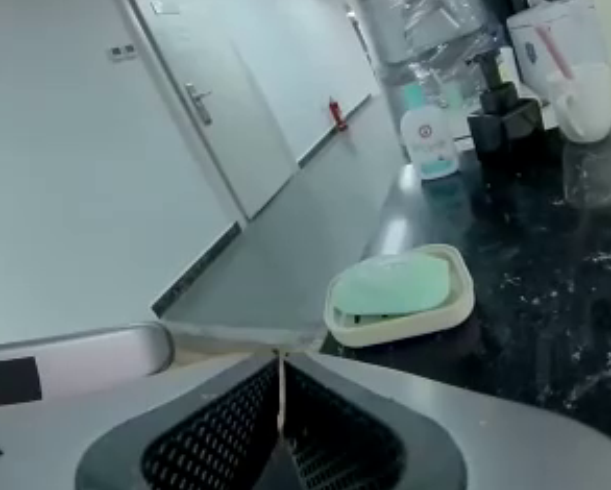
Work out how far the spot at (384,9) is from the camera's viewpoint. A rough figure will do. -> 1.0 m.
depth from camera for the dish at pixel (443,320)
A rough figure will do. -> 0.2 m.
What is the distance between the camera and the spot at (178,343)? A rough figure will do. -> 1.5 m.
